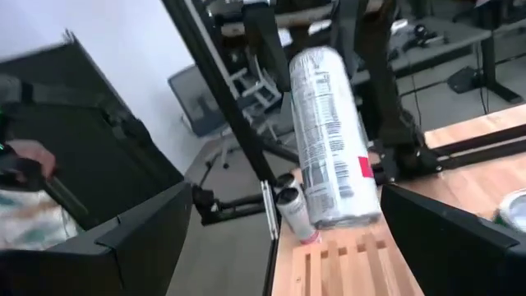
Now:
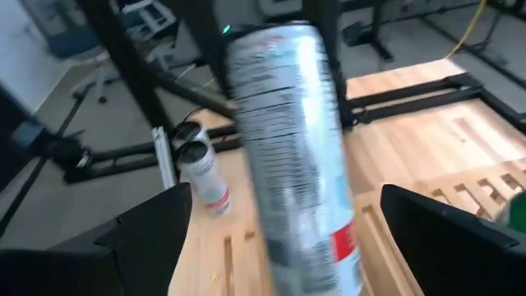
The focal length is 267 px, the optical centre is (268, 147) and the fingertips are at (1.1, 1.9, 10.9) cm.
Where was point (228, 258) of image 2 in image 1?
[308, 270]
